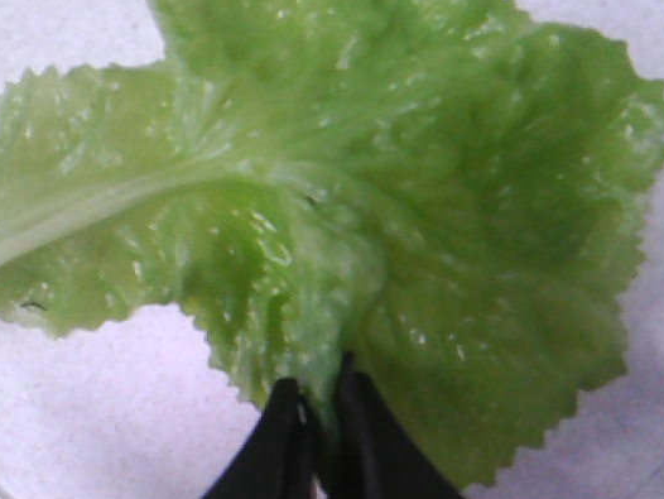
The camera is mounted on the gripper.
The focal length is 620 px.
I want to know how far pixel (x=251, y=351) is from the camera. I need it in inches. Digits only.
5.0
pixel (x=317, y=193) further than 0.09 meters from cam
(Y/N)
Y
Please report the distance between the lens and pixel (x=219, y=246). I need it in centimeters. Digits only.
12.8
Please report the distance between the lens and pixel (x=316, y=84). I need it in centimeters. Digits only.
12.9
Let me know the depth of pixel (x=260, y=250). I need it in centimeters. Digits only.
12.8
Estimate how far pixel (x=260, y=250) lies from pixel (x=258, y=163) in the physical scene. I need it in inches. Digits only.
0.7
